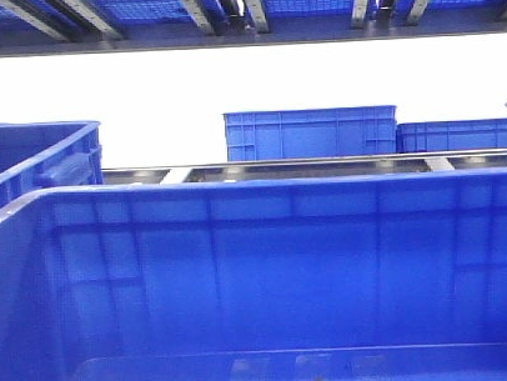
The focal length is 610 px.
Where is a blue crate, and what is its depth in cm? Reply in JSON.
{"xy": [344, 131], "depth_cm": 154.6}
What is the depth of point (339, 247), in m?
0.52
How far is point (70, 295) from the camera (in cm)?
53.4
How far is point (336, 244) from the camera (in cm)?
51.8
